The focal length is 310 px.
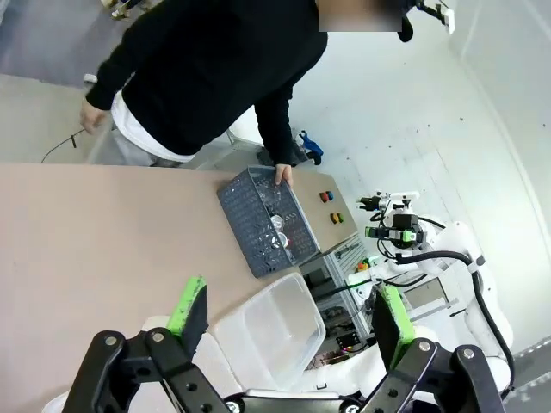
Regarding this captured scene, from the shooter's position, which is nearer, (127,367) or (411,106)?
(127,367)

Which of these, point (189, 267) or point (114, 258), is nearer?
point (114, 258)

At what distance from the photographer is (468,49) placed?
2151mm

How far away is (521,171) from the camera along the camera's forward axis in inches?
82.60

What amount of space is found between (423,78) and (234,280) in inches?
106.24

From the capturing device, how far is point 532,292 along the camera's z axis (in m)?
2.017

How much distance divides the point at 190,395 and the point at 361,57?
9.758ft

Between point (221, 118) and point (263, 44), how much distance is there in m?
0.216

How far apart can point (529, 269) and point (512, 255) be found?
0.216 meters

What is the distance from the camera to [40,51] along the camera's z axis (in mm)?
1268

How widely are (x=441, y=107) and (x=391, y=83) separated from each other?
1.751 ft

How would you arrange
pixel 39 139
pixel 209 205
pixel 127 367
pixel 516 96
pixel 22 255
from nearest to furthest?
1. pixel 127 367
2. pixel 22 255
3. pixel 209 205
4. pixel 39 139
5. pixel 516 96

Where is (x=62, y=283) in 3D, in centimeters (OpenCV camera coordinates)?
(-33.3, 11.3, 39.9)

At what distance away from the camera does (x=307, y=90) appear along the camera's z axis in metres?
2.866

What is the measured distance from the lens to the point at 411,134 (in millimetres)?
2676

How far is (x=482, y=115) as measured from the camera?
2285mm

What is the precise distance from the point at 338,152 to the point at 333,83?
70.9 centimetres

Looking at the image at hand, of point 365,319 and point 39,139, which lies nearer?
point 39,139

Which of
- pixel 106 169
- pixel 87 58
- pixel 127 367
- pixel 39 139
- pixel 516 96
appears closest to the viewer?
pixel 127 367

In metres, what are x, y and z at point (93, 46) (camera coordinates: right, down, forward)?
(-1.216, -1.097, 1.631)

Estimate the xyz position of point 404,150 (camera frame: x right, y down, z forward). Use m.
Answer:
(1.211, -0.573, 2.730)

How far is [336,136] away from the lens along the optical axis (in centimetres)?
306.1

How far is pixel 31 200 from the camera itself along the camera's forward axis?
402 millimetres
